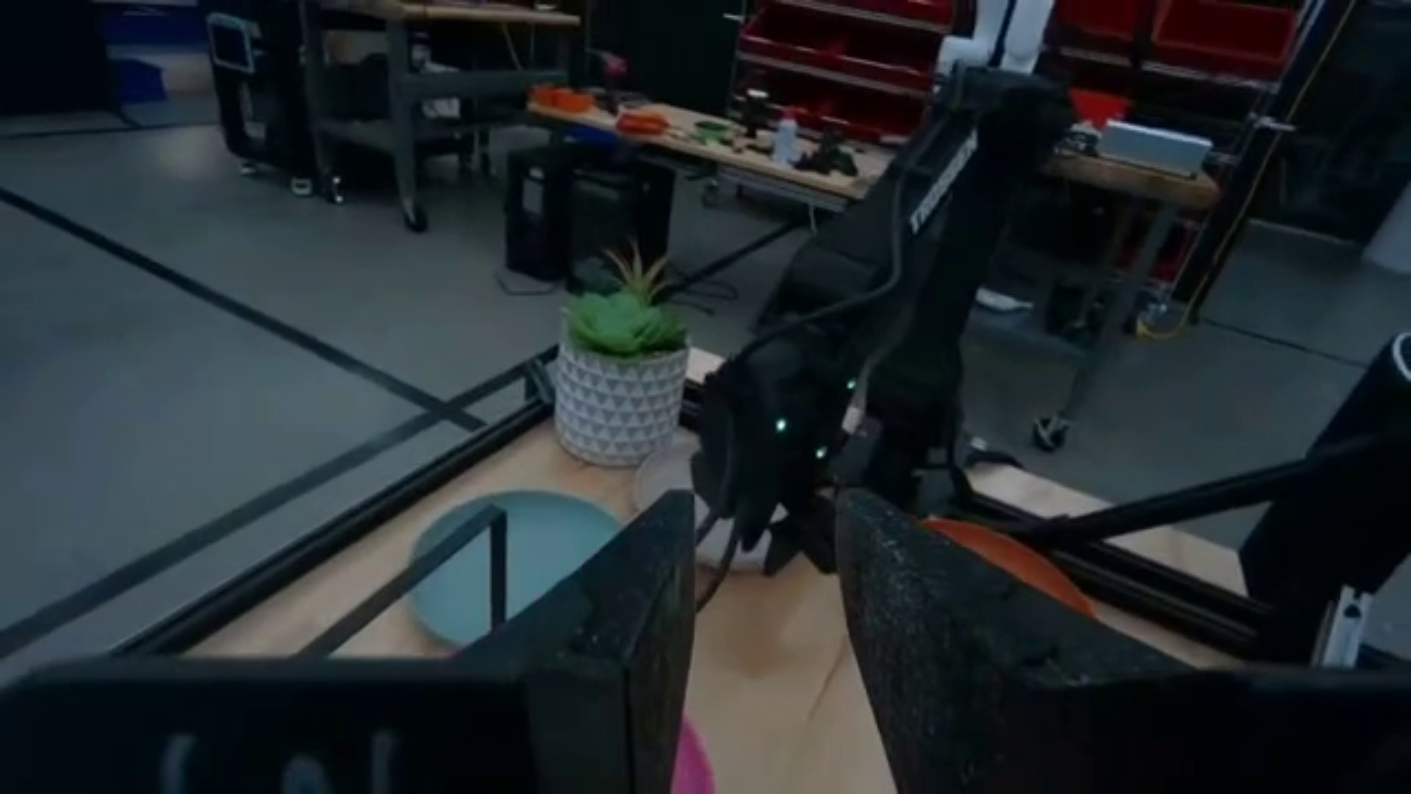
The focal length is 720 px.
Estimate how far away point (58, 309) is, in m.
2.58
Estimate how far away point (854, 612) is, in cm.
9.6
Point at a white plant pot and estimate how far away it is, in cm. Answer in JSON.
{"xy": [614, 393], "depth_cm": 69.9}
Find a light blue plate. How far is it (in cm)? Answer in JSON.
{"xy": [565, 528], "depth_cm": 64.7}
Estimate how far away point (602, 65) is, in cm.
344.9
